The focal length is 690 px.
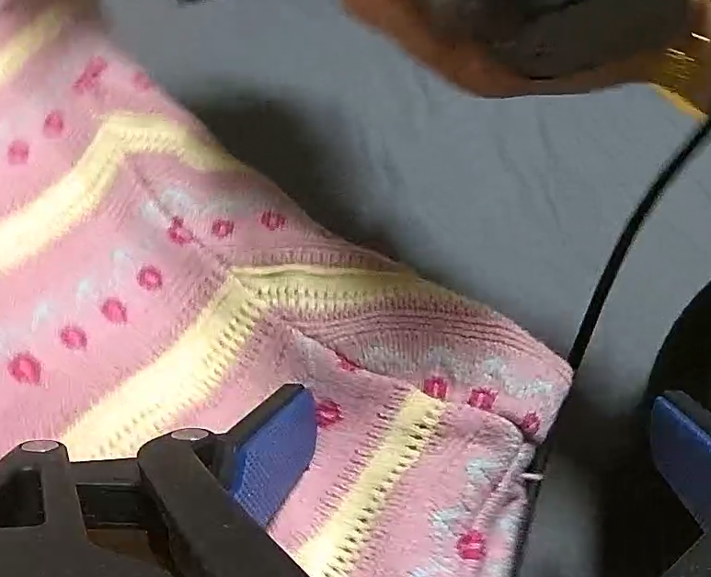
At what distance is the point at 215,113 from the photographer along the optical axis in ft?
1.073

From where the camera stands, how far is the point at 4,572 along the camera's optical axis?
2.65 inches

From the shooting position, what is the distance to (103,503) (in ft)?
0.313

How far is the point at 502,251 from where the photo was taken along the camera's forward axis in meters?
0.317

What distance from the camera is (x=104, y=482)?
96 mm

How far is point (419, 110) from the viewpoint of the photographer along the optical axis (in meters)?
0.394

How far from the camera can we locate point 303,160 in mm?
319

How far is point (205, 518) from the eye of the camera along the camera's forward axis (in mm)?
84

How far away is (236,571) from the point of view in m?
0.074

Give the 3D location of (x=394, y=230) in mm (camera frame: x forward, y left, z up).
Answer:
(302, -17, 25)
